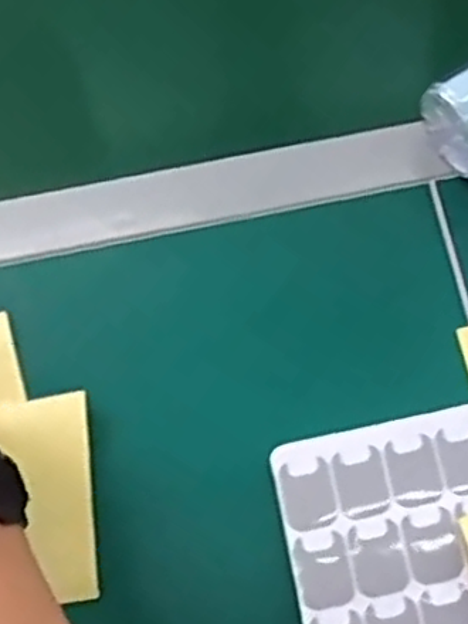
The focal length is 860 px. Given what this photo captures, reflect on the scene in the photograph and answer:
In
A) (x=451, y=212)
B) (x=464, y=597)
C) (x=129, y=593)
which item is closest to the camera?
(x=464, y=597)

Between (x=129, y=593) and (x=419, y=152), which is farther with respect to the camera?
(x=419, y=152)

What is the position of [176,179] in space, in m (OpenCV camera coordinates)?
(-0.033, -0.078, 0.515)

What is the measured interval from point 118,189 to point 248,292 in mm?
107

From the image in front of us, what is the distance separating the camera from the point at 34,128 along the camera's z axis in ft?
4.417

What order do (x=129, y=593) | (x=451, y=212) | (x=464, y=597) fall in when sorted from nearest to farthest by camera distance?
(x=464, y=597), (x=129, y=593), (x=451, y=212)

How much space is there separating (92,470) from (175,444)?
4.4 centimetres

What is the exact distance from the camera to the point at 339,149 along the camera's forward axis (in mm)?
515

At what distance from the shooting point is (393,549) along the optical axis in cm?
40.4

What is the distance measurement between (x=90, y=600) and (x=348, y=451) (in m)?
0.148

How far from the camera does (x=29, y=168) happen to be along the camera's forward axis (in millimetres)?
1428

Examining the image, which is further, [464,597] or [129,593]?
[129,593]

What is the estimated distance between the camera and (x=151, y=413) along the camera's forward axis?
46.5 cm

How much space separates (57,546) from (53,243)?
0.182m

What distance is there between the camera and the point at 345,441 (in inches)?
16.84

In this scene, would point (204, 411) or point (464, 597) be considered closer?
point (464, 597)

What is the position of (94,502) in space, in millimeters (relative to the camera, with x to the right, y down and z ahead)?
(-71, 98, 452)

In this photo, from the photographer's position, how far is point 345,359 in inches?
18.37

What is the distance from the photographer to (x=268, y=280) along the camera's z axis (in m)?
0.477

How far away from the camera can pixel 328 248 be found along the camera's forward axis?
0.482m

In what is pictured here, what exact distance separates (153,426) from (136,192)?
0.144m

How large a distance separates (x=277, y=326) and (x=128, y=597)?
0.159 meters

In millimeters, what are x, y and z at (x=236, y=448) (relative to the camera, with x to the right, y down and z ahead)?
(2, 74, 463)
